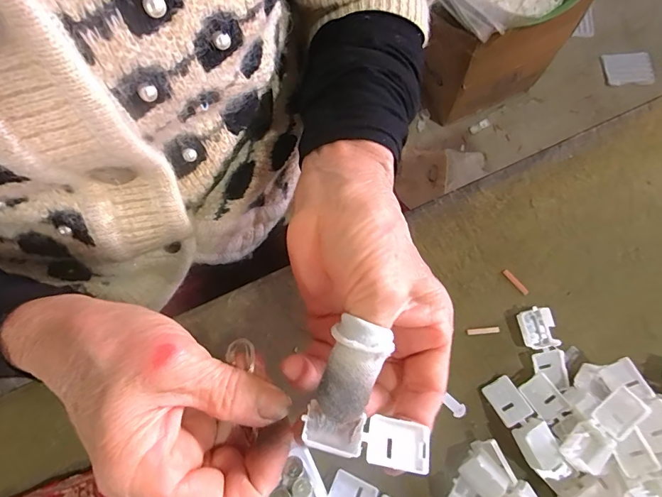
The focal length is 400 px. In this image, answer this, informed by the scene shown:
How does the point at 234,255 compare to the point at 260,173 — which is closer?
the point at 260,173

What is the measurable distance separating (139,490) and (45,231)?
15.4cm

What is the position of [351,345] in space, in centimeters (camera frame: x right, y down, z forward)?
(0.9, 4.1, 16.7)

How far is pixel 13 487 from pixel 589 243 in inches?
16.43

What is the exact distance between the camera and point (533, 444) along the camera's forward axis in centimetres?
23.8

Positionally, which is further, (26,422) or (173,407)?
(26,422)

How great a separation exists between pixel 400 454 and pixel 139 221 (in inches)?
7.02

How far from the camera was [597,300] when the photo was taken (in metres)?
0.28

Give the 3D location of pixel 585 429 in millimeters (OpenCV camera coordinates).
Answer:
(155, 110, 242)

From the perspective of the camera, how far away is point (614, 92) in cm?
105.7

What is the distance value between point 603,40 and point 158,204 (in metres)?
1.33

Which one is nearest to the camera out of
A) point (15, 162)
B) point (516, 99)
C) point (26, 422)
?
point (15, 162)

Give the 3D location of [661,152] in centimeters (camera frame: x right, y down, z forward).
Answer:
(24.2, -7.1, 29.0)

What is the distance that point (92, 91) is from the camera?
144 mm

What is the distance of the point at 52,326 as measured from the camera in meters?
0.17

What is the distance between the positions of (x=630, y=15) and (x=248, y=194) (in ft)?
4.48

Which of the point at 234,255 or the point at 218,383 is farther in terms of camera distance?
the point at 234,255

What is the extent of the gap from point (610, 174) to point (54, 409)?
1.390ft

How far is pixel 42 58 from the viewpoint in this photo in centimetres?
13.0

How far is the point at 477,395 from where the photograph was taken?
0.867 ft

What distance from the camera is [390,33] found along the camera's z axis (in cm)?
24.8

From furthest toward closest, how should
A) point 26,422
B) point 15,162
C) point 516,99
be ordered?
point 516,99
point 26,422
point 15,162

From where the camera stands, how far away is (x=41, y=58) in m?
0.13
